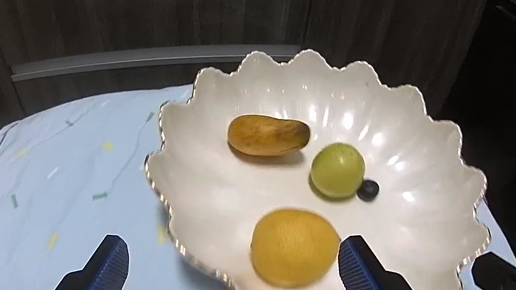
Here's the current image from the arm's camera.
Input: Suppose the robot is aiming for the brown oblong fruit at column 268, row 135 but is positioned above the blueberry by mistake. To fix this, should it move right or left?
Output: left
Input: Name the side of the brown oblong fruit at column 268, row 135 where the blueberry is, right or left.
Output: right
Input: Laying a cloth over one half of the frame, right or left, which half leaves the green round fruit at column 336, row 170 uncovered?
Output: left
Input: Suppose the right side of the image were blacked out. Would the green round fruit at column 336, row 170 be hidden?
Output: yes
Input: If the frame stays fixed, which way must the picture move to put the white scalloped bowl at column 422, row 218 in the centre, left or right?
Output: left
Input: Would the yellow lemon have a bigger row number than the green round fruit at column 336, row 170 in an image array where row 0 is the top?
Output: yes
